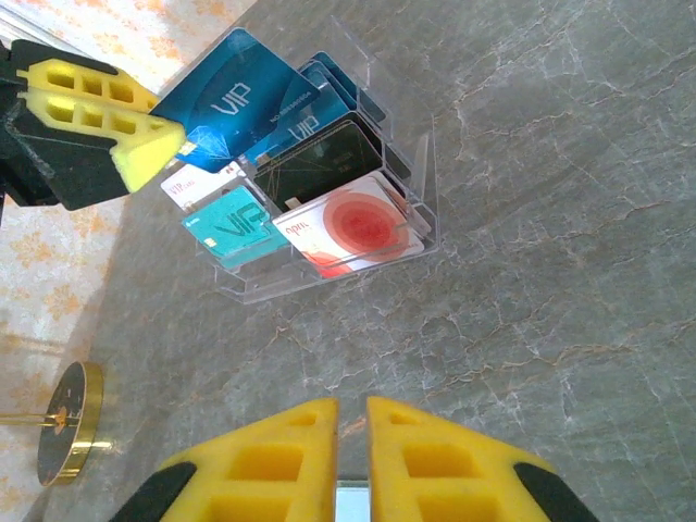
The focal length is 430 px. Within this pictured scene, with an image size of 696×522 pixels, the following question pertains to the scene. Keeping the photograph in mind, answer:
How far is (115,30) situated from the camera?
2.227 ft

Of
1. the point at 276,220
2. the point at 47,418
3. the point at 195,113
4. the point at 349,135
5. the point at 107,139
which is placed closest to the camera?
the point at 107,139

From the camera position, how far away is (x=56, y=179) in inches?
7.47

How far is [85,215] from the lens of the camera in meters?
0.728

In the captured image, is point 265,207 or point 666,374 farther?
point 265,207

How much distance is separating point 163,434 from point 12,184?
292 millimetres

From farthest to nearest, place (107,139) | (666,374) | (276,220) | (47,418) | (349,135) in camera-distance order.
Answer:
(47,418) → (276,220) → (349,135) → (107,139) → (666,374)

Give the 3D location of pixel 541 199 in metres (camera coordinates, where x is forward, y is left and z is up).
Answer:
(0.218, -0.097, 0.030)

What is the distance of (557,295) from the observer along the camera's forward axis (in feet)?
0.652

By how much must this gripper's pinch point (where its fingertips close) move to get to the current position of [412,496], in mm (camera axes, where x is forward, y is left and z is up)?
(-37, -8, 3)

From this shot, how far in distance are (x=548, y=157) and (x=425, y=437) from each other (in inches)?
7.65

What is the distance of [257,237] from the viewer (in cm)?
31.8

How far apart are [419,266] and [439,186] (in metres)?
0.053

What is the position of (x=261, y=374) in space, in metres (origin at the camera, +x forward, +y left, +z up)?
(0.330, 0.071, -0.091)

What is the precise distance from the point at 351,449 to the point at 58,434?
0.497 metres

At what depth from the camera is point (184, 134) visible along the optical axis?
8.34 inches

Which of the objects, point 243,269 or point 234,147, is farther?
point 243,269

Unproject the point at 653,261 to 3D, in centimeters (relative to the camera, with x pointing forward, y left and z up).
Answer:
(17.6, -12.6, -0.2)

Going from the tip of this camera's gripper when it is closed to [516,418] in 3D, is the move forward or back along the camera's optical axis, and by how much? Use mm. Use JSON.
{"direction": "forward", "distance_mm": 102}

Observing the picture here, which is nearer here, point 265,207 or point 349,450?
point 349,450

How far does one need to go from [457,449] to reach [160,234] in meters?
0.565

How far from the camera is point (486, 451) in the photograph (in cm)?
6.7

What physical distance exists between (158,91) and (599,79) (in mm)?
808

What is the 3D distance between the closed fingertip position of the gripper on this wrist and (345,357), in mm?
186

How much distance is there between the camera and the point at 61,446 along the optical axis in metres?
0.525

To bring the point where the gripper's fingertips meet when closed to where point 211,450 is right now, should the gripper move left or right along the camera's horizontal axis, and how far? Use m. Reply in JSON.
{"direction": "left", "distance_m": 0.023}

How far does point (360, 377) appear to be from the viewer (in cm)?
26.4
